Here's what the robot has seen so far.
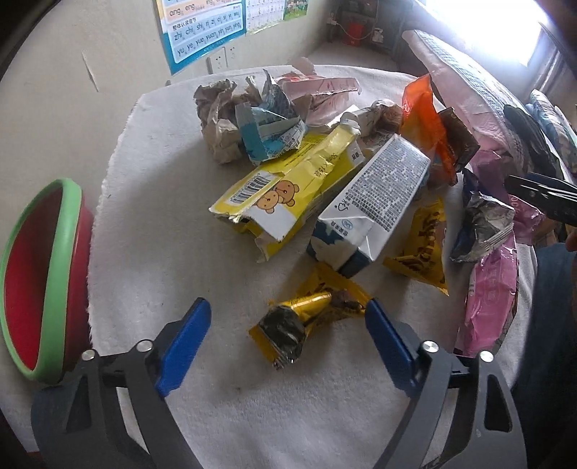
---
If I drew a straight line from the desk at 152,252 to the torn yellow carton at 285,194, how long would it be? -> 11.8 cm
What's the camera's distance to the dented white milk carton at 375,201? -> 12.0 cm
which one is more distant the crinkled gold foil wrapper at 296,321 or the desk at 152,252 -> The desk
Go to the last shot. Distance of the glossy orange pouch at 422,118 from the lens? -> 15.7 cm
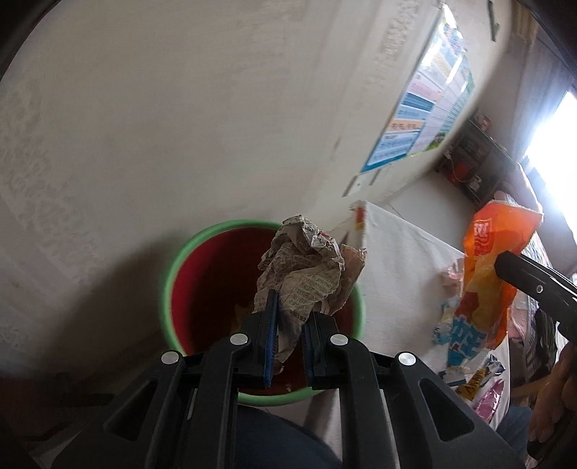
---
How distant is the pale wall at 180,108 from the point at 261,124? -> 11.6 cm
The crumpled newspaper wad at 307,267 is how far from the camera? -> 12.2 cm
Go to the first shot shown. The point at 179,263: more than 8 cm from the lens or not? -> Yes
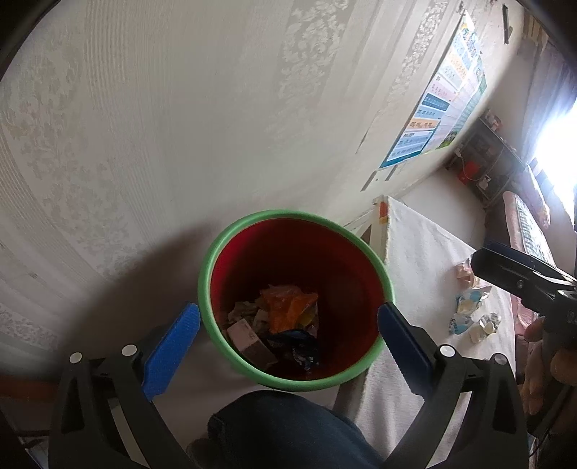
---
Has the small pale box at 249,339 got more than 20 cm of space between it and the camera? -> Yes
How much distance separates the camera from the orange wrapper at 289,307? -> 38.5 cm
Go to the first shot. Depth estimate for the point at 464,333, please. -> 12.0 cm
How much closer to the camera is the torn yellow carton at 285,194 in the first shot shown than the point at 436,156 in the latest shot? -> 101.2 cm
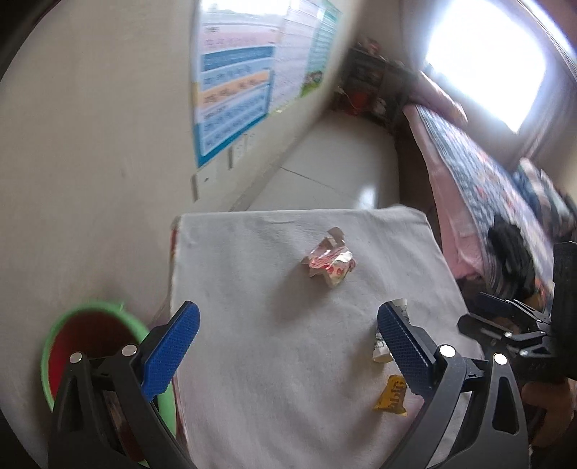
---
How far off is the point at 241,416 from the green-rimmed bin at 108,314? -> 21.8 cm
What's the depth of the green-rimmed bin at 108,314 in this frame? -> 21.4 cm
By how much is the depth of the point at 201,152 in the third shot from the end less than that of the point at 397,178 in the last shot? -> 118.3 cm
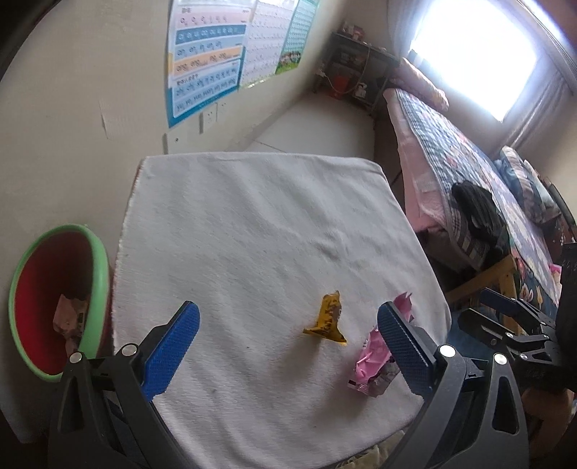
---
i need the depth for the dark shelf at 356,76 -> 174.8 cm
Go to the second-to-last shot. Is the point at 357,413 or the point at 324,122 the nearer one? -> The point at 357,413
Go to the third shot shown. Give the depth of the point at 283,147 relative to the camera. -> 29.0 cm
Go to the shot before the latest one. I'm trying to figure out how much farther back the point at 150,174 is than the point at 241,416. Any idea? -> 15.3 cm
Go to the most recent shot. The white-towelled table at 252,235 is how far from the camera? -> 32.2 cm
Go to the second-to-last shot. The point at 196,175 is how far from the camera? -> 51.3 cm
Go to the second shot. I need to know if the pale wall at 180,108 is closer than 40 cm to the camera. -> Yes
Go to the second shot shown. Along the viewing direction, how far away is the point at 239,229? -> 31.1 cm
